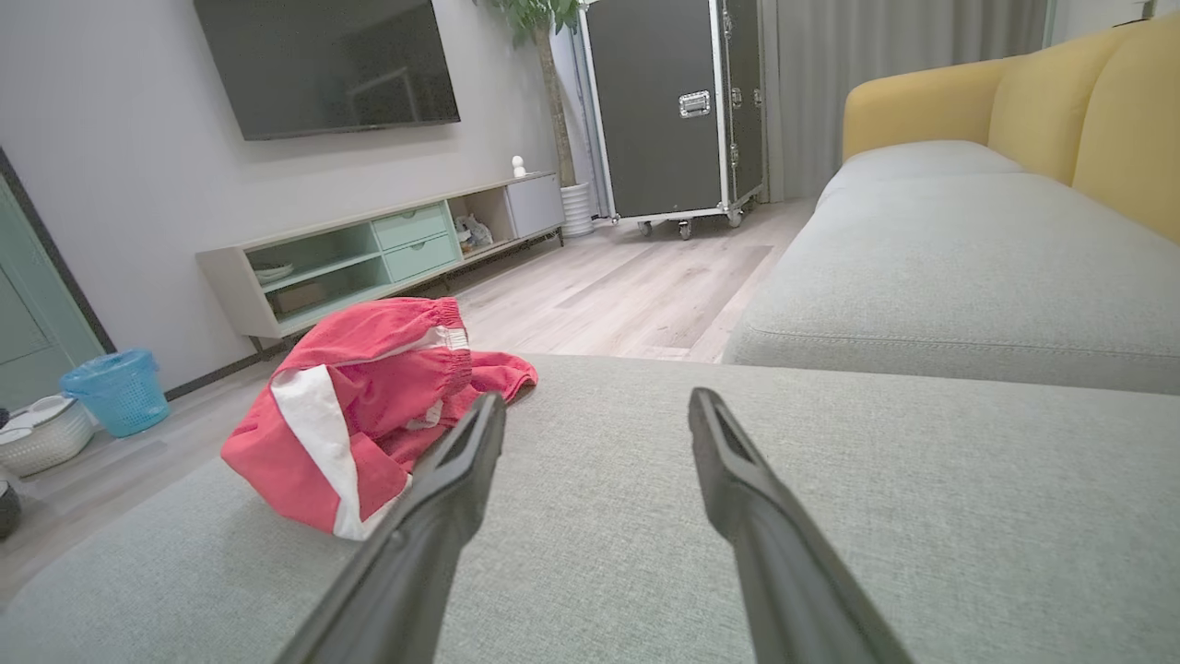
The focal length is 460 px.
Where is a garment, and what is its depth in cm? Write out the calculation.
Position in the image: (379, 381)
Edge pixels: (266, 499), (461, 321)
Span in the image = √((461 − 266)² + (499 − 321)²) = 264 px
Real span ≈ 17.9 cm
Distance = focal length × real span / span in the image = 460 × 17.9 / 264 = 31.2 cm
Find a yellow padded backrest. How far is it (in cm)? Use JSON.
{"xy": [1046, 84], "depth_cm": 121.7}
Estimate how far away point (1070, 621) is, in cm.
17.5
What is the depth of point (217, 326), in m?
1.829
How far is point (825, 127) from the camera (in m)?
2.930
